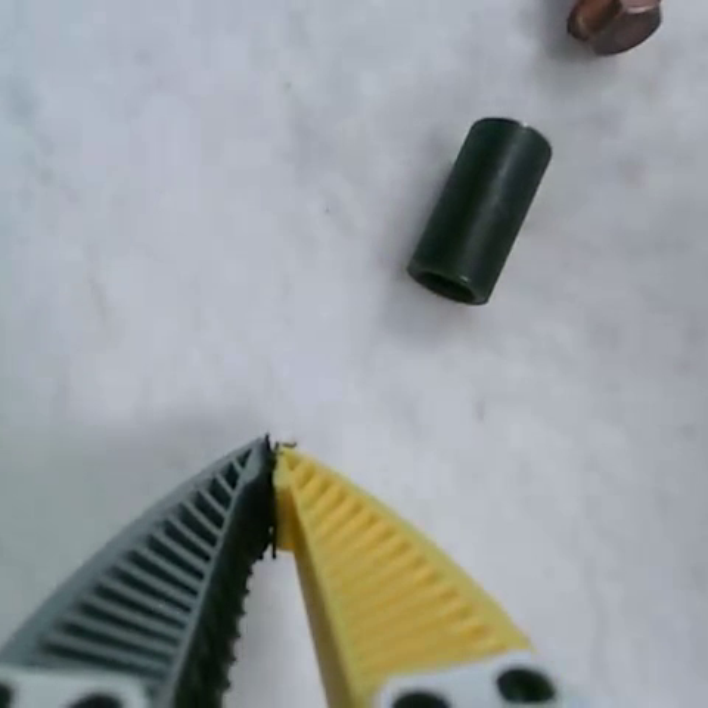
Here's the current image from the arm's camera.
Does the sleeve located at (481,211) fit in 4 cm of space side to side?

Yes.

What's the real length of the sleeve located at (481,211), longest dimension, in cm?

3.7

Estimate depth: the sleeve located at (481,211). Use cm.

12.9

